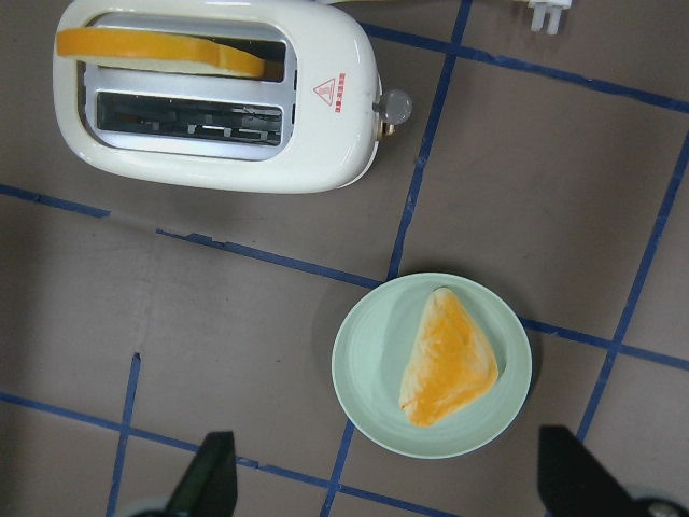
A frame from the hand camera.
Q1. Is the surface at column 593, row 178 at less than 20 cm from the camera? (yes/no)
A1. No.

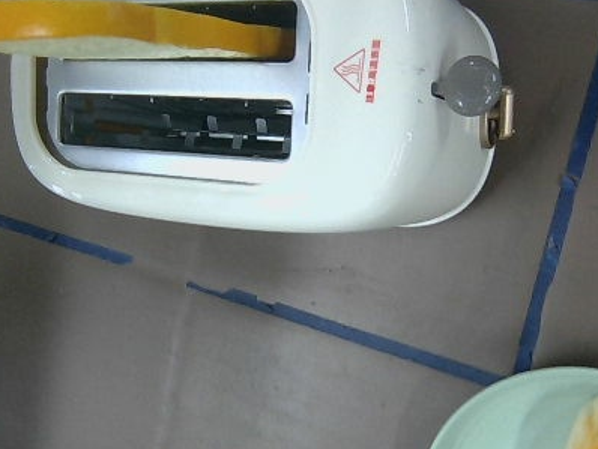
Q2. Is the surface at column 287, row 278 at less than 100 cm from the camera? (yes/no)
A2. Yes.

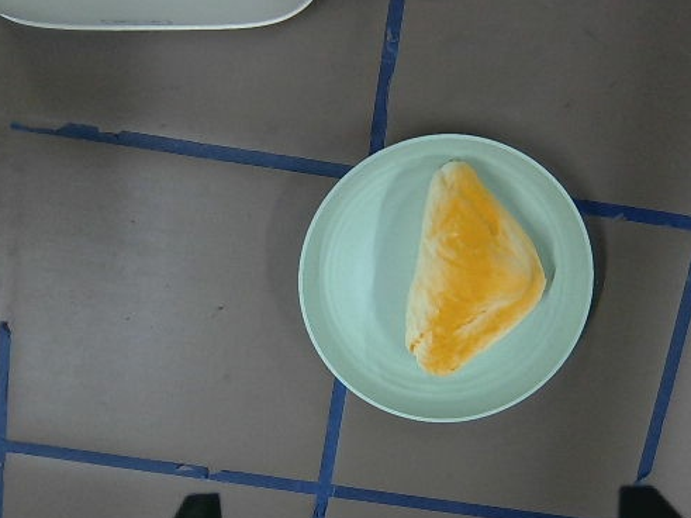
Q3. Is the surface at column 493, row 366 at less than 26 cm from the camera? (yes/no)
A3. No.

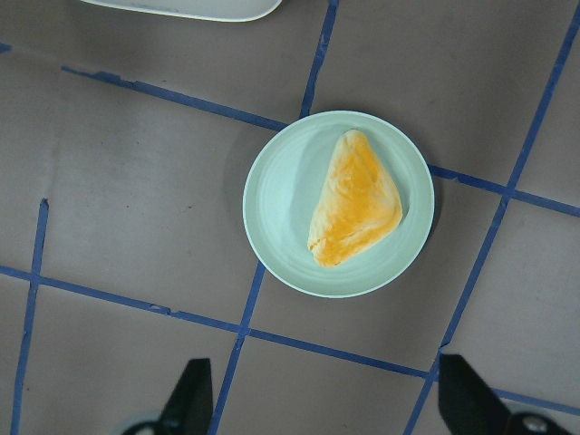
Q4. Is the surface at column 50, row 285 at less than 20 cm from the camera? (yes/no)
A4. No.

